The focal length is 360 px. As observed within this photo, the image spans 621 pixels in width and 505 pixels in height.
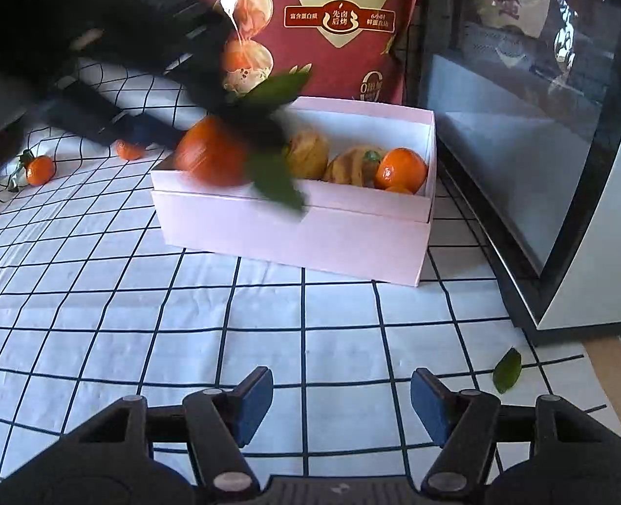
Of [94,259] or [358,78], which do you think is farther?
[358,78]

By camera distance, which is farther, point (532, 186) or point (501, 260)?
point (501, 260)

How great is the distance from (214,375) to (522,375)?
0.569ft

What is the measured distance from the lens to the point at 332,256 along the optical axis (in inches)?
9.33

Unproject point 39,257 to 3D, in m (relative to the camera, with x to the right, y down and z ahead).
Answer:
(-0.262, -0.003, 0.280)

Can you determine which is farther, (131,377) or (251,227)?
(251,227)

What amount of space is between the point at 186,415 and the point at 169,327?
0.146 metres

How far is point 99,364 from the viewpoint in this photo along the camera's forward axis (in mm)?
190

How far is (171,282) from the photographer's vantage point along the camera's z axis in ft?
0.803

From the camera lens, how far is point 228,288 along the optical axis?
0.782ft

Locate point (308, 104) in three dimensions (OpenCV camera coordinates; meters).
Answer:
(-0.004, -0.158, 0.369)

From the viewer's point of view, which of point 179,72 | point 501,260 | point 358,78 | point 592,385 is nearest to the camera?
point 179,72

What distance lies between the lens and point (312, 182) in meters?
0.212

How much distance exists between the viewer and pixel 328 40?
0.342 metres

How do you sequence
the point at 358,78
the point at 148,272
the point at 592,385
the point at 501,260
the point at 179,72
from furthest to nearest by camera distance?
1. the point at 358,78
2. the point at 148,272
3. the point at 501,260
4. the point at 592,385
5. the point at 179,72

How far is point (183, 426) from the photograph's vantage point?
8.1cm

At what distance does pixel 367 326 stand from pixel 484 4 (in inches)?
14.90

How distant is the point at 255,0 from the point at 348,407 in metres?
0.400

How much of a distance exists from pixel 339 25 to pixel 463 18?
0.540 feet

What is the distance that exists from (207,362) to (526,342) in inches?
7.50

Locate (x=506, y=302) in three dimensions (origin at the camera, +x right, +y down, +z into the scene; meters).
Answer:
(0.129, 0.031, 0.214)

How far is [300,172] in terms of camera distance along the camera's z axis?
29.1cm

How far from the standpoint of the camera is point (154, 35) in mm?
97
